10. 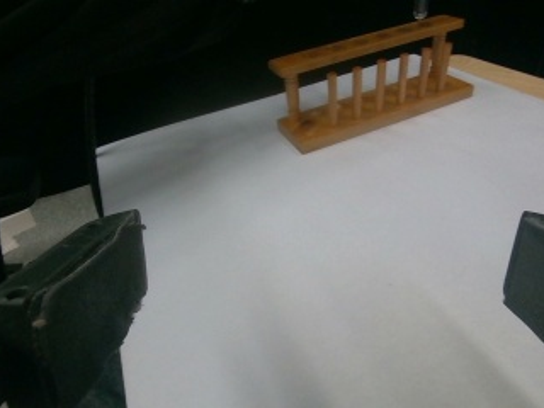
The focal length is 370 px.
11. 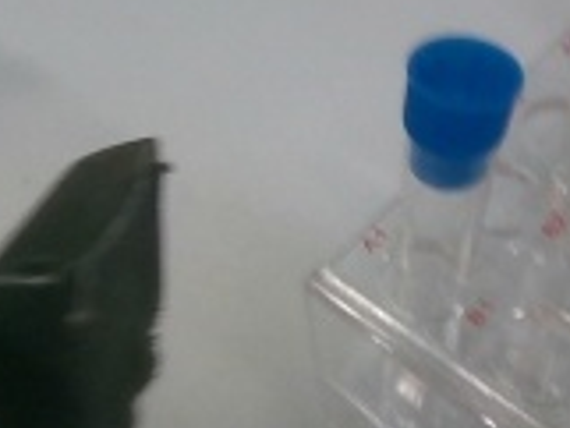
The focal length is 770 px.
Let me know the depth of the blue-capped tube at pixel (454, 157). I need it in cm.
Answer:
11.1 cm
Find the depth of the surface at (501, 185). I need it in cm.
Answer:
15.4 cm
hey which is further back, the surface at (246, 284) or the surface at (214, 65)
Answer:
the surface at (214, 65)
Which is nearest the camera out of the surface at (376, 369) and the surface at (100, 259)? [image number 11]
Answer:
the surface at (100, 259)
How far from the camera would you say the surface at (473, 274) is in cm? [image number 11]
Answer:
14.1 cm
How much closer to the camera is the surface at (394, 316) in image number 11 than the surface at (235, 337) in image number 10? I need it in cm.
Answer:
10.3 cm
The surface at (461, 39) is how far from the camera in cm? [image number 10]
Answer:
136.8 cm
